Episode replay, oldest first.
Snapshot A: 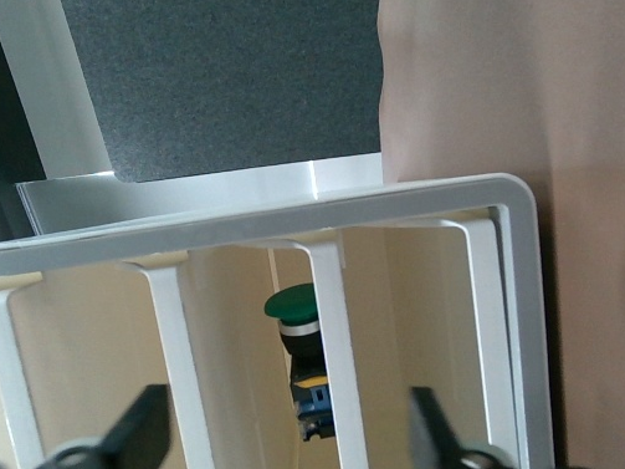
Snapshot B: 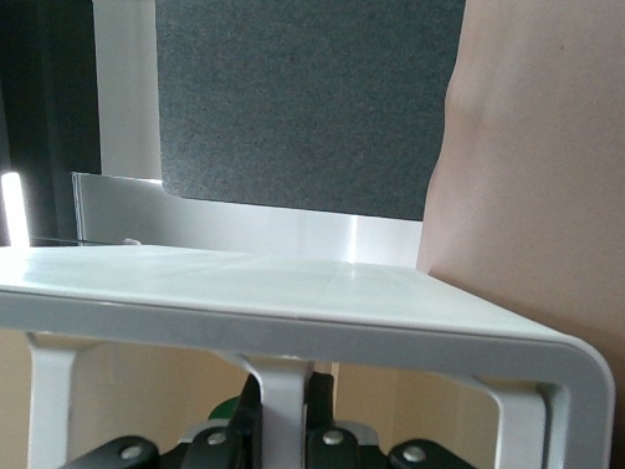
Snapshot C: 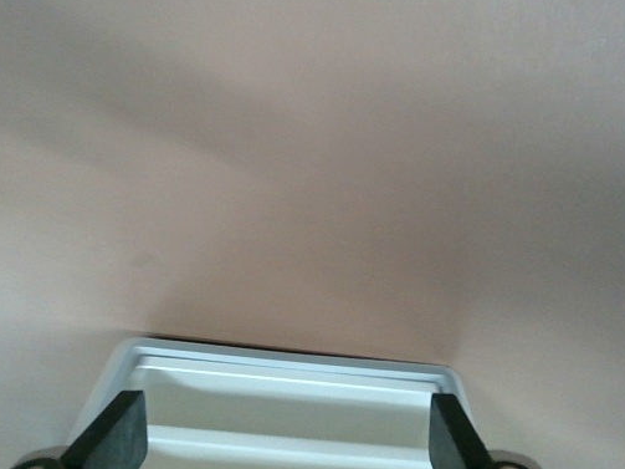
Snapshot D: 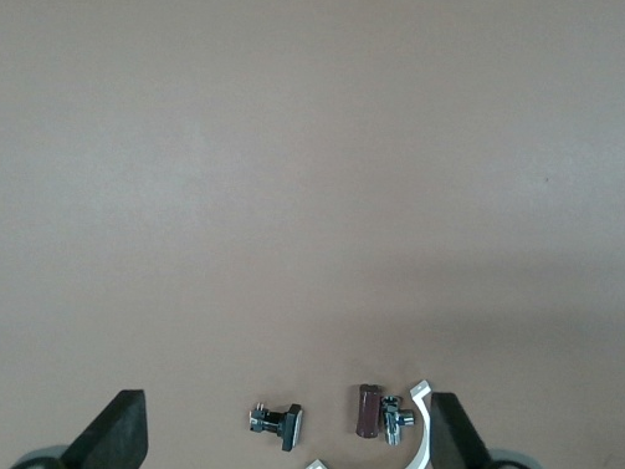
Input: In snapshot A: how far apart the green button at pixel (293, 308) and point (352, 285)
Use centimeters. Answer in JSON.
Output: {"value_cm": 4.9}
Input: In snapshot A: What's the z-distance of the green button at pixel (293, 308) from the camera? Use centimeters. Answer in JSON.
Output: {"value_cm": 24.8}
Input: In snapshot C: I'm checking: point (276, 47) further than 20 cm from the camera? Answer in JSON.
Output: {"value": true}
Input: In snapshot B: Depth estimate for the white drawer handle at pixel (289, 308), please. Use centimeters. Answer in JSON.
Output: {"value_cm": 13.4}
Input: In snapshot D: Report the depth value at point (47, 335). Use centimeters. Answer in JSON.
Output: {"value_cm": 62.6}
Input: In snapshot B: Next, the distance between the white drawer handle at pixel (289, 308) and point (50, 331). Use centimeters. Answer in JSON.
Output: {"value_cm": 6.9}
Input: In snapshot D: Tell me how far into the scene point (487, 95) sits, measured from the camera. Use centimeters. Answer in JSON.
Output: {"value_cm": 61.5}
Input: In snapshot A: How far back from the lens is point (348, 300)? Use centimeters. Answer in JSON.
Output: {"value_cm": 20.5}
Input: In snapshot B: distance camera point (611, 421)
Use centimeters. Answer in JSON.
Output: {"value_cm": 12.4}
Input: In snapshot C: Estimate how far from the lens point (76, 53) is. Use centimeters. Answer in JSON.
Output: {"value_cm": 29.4}
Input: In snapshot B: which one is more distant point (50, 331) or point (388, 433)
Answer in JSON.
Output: {"value": "point (388, 433)"}
